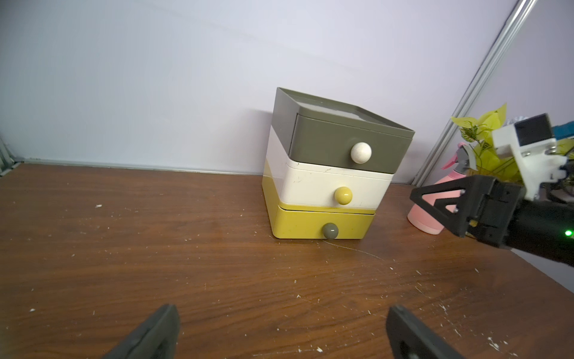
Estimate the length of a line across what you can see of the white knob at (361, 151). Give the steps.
True size ~ 3.0 cm
Edges: (353, 160), (368, 145)
Apparent size = sqrt((368 - 353)**2 + (160 - 145)**2) = 21 px
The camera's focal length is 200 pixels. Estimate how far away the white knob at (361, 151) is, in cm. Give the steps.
Depth = focal length * true size / apparent size = 200 * 3.0 / 21 = 28.6 cm
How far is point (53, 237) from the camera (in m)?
0.281
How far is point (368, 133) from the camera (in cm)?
30.6
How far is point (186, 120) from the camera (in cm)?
47.2
